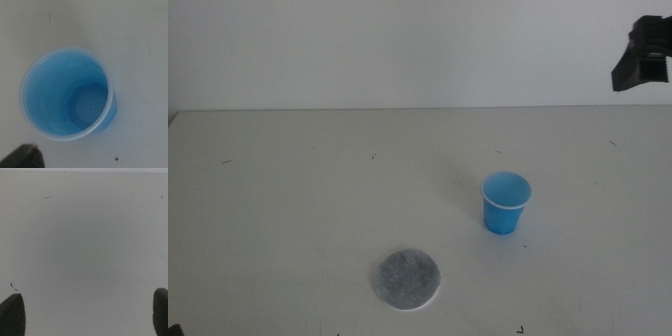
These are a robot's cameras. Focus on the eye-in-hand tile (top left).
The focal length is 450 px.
> What's the depth to the point at column 96, row 146?
Around 41.7 cm.
> Say the depth of the point at column 77, row 142.
Around 42.1 cm.
> Between the point at column 158, row 82 and the point at column 107, row 5, how far is it?
Looks like 9.0 cm.
> Can you measure the point at column 96, row 146 to the point at column 77, row 142?
approx 1.9 cm
